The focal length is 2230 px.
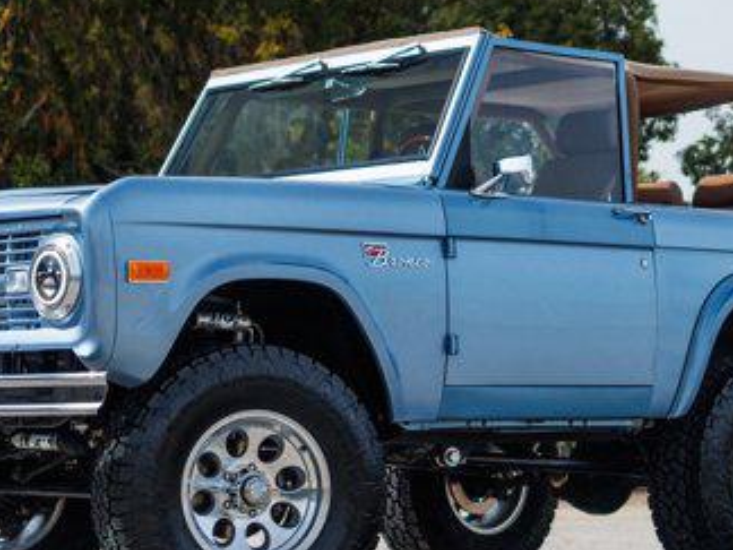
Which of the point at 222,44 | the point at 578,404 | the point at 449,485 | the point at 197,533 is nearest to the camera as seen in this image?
the point at 197,533

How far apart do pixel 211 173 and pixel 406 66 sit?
1.07 m

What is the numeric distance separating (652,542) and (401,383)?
6437mm

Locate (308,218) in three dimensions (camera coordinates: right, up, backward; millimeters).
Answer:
(-214, 210, -8263)

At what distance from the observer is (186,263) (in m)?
7.89

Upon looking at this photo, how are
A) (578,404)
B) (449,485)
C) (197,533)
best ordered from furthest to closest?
(449,485), (578,404), (197,533)

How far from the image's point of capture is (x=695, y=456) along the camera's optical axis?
9701 mm

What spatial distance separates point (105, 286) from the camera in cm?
775

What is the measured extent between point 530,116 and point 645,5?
23.9 m

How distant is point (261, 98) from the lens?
33.2 ft

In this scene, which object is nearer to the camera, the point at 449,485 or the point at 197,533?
the point at 197,533

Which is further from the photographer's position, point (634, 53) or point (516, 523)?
point (634, 53)

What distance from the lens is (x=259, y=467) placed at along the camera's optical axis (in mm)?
8123

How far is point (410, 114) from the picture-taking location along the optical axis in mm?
9518

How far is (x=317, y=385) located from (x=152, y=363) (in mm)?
654

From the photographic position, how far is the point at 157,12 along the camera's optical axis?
28271mm

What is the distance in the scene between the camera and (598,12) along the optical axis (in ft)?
108

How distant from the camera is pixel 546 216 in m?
9.20

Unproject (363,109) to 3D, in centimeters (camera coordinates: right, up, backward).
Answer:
(-1, 72, -968)

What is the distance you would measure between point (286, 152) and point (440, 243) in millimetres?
1450

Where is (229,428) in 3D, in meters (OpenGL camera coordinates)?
(-0.49, -0.55, -8.05)

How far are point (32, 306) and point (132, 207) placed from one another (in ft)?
1.87
